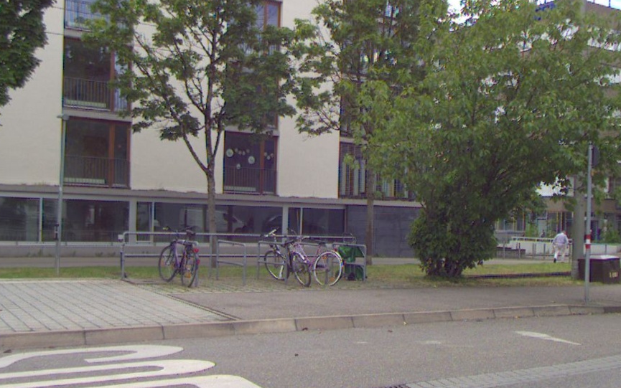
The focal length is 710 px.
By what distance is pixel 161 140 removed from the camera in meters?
26.8

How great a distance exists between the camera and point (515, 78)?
14.6 meters

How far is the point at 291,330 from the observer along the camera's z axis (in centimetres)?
942

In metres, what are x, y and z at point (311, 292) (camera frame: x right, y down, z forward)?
(0.02, 1.65, 12.23)

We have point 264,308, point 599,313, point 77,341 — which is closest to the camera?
point 77,341

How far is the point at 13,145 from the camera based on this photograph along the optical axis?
23.7m

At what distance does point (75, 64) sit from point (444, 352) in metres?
23.0

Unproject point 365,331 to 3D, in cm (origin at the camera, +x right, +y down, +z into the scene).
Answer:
(73, 179, 955)

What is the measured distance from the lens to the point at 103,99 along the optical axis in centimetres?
2847

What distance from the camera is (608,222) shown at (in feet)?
189

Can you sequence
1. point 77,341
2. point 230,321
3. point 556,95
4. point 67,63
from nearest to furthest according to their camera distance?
point 77,341, point 230,321, point 556,95, point 67,63

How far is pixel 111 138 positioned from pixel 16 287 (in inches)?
689

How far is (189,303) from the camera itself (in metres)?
10.4

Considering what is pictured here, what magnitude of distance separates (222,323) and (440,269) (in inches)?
341

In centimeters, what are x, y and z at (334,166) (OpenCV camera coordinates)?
(101, -115, 3154)

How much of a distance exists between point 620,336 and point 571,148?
531 centimetres

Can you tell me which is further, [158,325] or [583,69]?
[583,69]

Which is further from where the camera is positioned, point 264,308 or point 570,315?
point 570,315

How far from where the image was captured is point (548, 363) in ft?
27.9

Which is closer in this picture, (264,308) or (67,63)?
(264,308)

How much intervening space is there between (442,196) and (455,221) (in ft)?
2.71

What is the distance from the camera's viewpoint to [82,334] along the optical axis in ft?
26.6

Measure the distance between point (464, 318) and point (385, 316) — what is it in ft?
4.44
